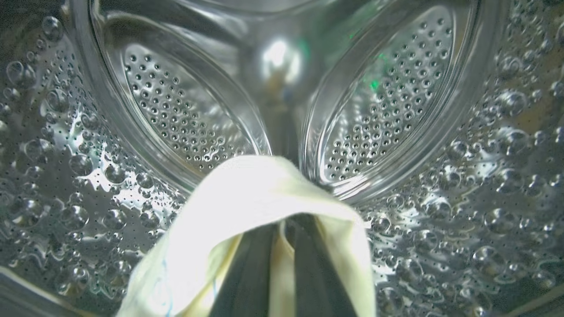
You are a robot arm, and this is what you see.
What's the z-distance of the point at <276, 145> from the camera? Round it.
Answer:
32 cm
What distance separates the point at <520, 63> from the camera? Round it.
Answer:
22 cm
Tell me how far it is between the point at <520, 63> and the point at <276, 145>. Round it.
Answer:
30 cm
